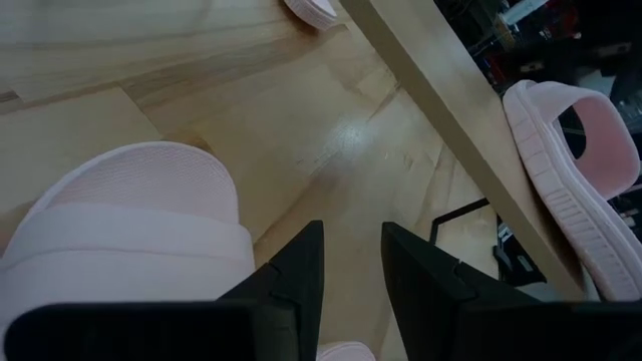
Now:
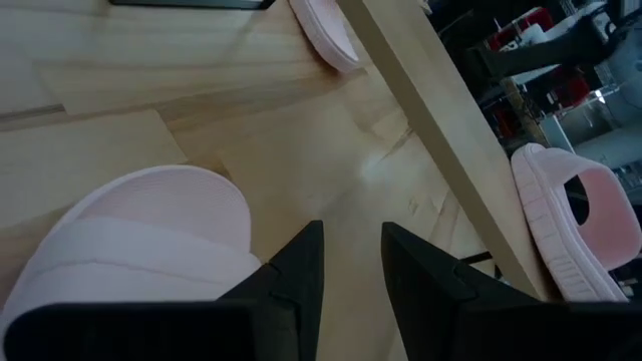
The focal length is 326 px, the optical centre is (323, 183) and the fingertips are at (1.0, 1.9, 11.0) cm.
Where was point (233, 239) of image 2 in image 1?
[220, 212]
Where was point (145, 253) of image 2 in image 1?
[126, 234]
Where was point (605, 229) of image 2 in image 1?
[602, 158]
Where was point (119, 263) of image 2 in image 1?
[100, 247]
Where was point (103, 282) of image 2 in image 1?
[86, 267]
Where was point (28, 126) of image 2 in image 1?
out of view
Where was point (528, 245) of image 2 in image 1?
[524, 184]
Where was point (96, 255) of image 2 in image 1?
[74, 243]
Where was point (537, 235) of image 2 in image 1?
[532, 172]
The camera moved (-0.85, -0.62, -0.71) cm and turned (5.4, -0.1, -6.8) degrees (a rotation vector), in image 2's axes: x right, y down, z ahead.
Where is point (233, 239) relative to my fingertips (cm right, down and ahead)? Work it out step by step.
Match in image 1: (220, 212)
Lens distortion: small
Without the rotation = (220, 212) rotated by (-5.4, 0.1, 6.8) degrees = (215, 231)
Disparity in x = 215 - 233 = -18 px
Pixels from centre = 215 - 323 = -108 px
Depth = (focal length · move right - pixels from centre · move ahead) / disparity = (326 · (-0.85) - (-108) · (-0.71)) / (-18) = (-277.1 - 76.68) / (-18) = -353.78 / (-18) = 19.7 cm
Right of the camera = (x - centre x) · depth / focal length = (233 - 323) · 19.7 / 326 = -5.4 cm
Down from the camera = (y - centre y) · depth / focal length = (239 - 183) · 19.7 / 326 = 3.4 cm
Offset = (right, down, depth) - fingertips = (-5.4, 3.4, 19.7) - (1.0, 1.9, 11.0) = (-6.4, 1.5, 8.7) cm
If I closed now, would that point be between the fingertips? no
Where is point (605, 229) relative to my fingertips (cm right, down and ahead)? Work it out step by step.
Match in image 1: (602, 158)
Lens distortion: small
Without the rotation = (602, 158) rotated by (-5.4, 0.1, 6.8) degrees = (603, 222)
Disparity in y = 222 - 229 = -7 px, too small to triangulate
Depth ≈ 25.7 cm
Right of the camera ≈ 22.6 cm
Down from the camera ≈ 3.6 cm
Offset = (right, down, depth) - fingertips = (22.6, 3.6, 25.7) - (1.0, 1.9, 11.0) = (21.6, 1.7, 14.7) cm
If I closed now, would that point be between the fingertips? no
